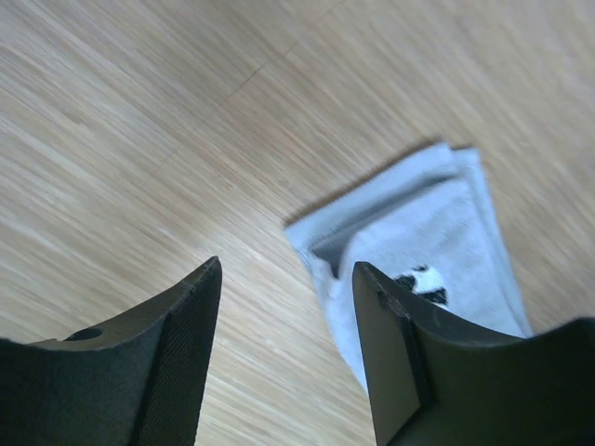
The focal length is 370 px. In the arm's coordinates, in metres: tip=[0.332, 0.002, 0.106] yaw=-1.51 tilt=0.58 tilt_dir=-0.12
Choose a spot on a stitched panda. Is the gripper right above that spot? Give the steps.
Stitched panda: at (422, 279)
Going straight down, the gripper lands at: (274, 209)
Offset right in the image ≈ 0.100 m
Offset up in the image ≈ -0.048 m
Image right, in the arm's axes = (cos(yaw), sin(yaw)) = (cos(-1.51), sin(-1.51)) = (0.061, -0.998)
Image up, in the arm's axes = (-sin(yaw), cos(yaw)) = (0.998, 0.061)
Move = offset right · image right + offset up · image up = 0.100 · (0.061, -0.998) + (-0.048) · (0.998, 0.061) = (-0.042, -0.103) m
Target = tip + move = (0.332, 0.002) + (-0.042, -0.103) = (0.290, -0.101) m
Length of the move = √((-0.042)² + (-0.103)²) = 0.111 m
Lined up (within 0.02 m)? 0.111 ≥ 0.02, so no
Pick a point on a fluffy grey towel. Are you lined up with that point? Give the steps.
Fluffy grey towel: at (420, 220)
Going straight down, the gripper lands at: (274, 209)
Offset right in the image ≈ 0.096 m
Offset up in the image ≈ -0.007 m
Image right, in the arm's axes = (cos(yaw), sin(yaw)) = (cos(-1.51), sin(-1.51)) = (0.061, -0.998)
Image up, in the arm's axes = (-sin(yaw), cos(yaw)) = (0.998, 0.061)
Move = offset right · image right + offset up · image up = 0.096 · (0.061, -0.998) + (-0.007) · (0.998, 0.061) = (-0.001, -0.096) m
Target = tip + move = (0.332, 0.002) + (-0.001, -0.096) = (0.331, -0.094) m
Length of the move = √((-0.001)² + (-0.096)²) = 0.096 m
Lined up (within 0.02 m)? 0.096 ≥ 0.02, so no
